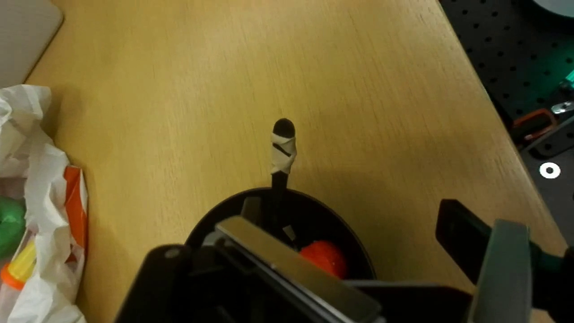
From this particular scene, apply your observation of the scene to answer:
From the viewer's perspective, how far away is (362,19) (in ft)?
1.117

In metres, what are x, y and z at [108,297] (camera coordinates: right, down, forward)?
(-0.210, 0.156, 0.384)

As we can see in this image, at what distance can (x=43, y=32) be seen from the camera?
500mm

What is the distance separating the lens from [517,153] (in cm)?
27.1

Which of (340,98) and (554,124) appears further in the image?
(554,124)

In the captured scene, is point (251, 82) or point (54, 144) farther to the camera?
point (54, 144)

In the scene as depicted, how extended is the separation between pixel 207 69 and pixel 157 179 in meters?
0.145

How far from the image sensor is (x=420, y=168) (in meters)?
0.293

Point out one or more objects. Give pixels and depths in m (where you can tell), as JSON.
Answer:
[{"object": "black bowl", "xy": [325, 220]}, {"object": "substance", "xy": [326, 255]}, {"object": "pale wood desk", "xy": [188, 89], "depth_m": 0.402}, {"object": "crumpled white bag", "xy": [49, 188], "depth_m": 0.397}, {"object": "black spoon", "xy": [280, 179], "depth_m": 0.252}]

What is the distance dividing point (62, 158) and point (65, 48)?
18.6 centimetres

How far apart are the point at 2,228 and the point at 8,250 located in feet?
0.093

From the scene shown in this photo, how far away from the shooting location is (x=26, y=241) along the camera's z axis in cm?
41.3

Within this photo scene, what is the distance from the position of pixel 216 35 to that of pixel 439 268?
35.0 cm

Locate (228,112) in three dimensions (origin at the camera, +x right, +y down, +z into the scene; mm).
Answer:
(-68, -58, 375)

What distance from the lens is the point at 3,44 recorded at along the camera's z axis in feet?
1.535

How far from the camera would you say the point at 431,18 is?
1.037 ft

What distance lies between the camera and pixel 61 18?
1.678 feet

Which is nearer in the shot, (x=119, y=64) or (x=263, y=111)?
(x=263, y=111)
